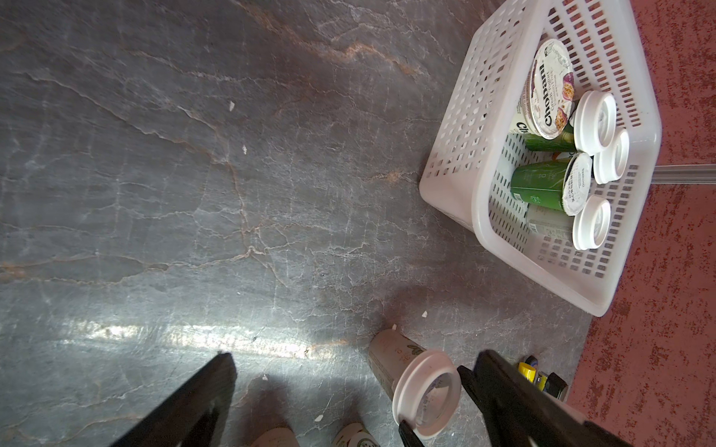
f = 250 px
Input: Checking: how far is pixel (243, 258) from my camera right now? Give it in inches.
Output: 7.9 in
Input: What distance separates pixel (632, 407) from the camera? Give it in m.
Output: 0.584 m
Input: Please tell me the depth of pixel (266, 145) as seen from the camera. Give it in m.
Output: 0.198 m
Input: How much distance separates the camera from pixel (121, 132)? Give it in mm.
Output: 155 mm
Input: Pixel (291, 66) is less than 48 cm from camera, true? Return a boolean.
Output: true
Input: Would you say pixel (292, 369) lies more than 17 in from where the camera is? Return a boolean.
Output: false
